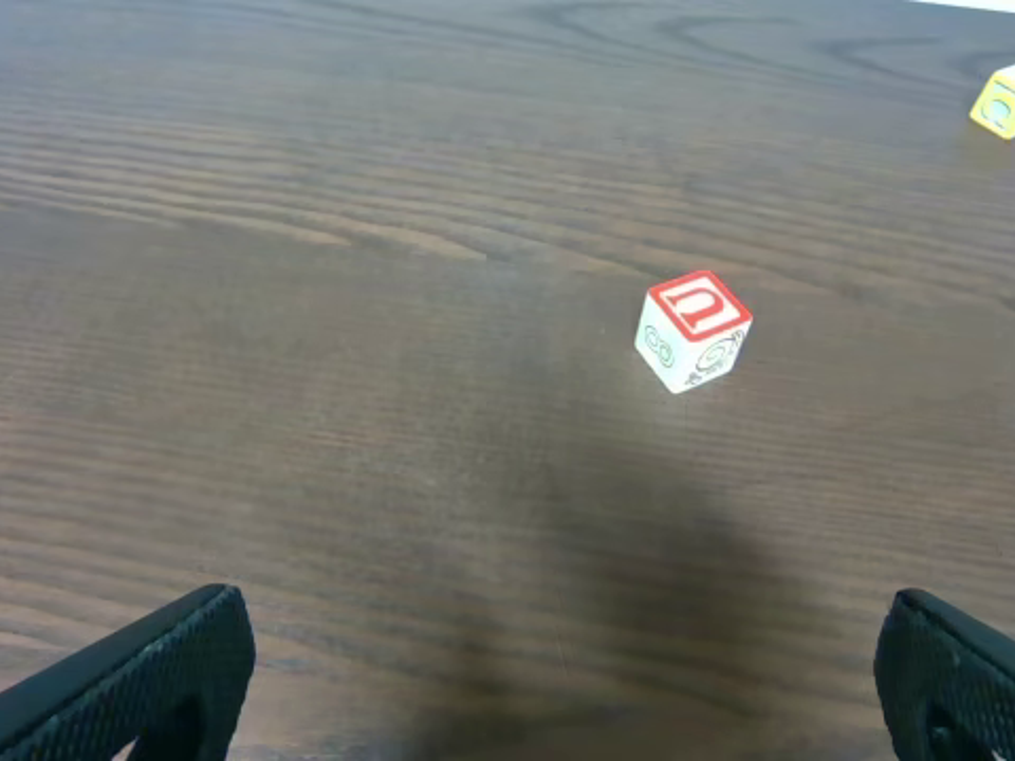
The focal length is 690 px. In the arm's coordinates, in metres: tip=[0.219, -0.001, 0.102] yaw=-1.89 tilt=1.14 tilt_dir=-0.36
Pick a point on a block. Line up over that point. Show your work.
Block: pixel (696, 318)
Spot straight below the gripper: below the picture
Error right in the picture ≈ 0.057 m
Error up in the picture ≈ 0.143 m
Picture right, in the arm's axes = (cos(yaw), sin(yaw)) = (cos(-1.89), sin(-1.89)) = (-0.314, -0.949)
Picture up, in the arm's axes = (-sin(yaw), cos(yaw)) = (0.949, -0.314)
Move = error right × picture right + error up × picture up = 0.057 × (-0.314, -0.949) + 0.143 × (0.949, -0.314) = (0.118, -0.099) m
Target = tip + move = (0.219, -0.001) + (0.118, -0.099) = (0.337, -0.100) m
Distance to move = √(0.118² + (-0.099)²) = 0.154 m
Lined up before moving (within 0.02 m)? 0.154 ≥ 0.02, so no
